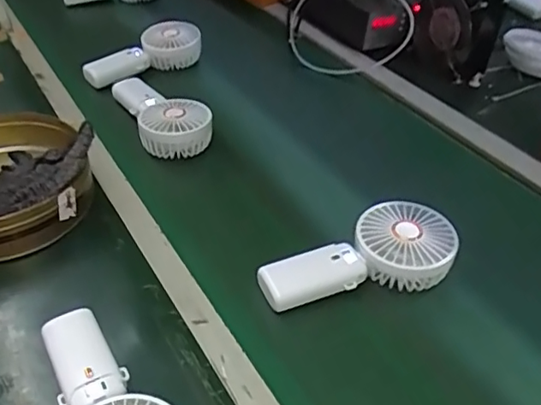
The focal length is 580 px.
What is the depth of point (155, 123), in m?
0.725
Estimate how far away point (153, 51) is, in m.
0.866
